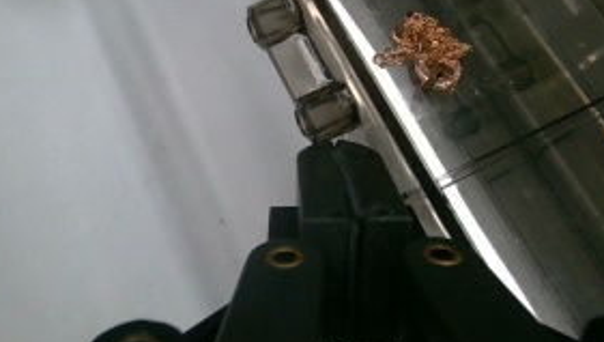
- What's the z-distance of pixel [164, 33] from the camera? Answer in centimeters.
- 19.5 centimeters
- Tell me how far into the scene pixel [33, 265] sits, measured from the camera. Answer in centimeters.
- 16.3 centimeters
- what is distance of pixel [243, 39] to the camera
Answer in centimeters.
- 19.9 centimeters
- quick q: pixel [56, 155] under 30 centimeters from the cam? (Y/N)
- Y
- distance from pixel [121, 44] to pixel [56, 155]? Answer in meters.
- 0.053 meters
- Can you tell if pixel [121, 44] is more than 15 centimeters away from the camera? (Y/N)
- Y
